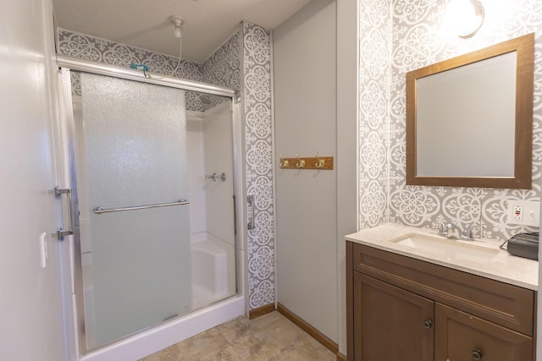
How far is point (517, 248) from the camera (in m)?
1.02
